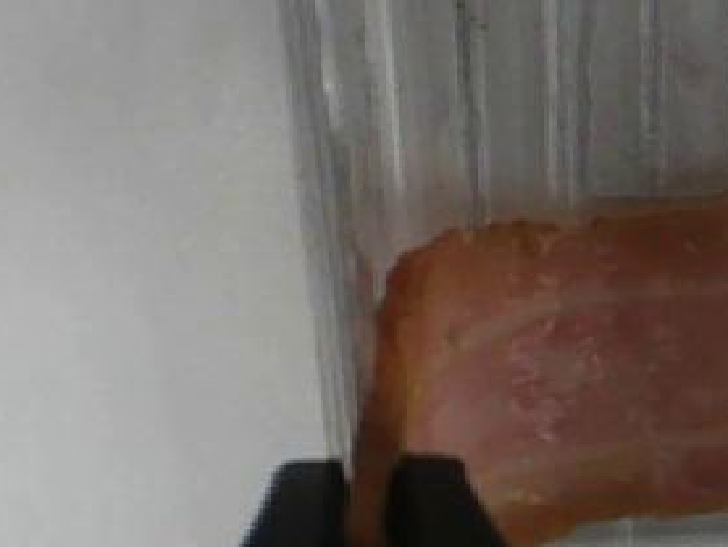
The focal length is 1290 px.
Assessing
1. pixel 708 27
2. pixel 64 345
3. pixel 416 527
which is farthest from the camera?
pixel 64 345

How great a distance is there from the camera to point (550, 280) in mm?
158

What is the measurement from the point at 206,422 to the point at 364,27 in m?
0.06

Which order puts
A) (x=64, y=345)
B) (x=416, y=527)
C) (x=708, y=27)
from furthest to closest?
(x=64, y=345) > (x=708, y=27) > (x=416, y=527)

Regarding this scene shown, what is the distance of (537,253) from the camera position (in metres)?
0.16

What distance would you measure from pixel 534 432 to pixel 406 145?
3.9 centimetres

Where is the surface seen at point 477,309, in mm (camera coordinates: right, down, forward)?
(14, 4, 156)

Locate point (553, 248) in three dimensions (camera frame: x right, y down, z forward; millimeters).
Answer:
(23, -3, 158)

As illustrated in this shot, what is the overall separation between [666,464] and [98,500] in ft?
0.26

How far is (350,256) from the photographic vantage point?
0.543ft

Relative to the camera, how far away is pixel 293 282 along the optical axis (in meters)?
0.17

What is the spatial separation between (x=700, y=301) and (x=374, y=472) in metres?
0.06

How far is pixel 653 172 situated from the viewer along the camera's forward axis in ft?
0.52

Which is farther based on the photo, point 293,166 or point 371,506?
point 293,166

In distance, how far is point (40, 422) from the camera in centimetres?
17.8

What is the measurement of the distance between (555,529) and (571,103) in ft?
0.18

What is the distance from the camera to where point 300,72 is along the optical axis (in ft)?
0.51

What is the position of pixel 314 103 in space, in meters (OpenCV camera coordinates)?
(-0.006, -0.021, 0.156)

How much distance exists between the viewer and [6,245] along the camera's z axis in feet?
0.54

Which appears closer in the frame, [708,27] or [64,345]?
[708,27]

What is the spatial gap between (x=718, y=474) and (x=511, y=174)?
4.8 centimetres

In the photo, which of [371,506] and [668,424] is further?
[668,424]

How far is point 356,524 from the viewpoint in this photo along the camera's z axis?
107 millimetres
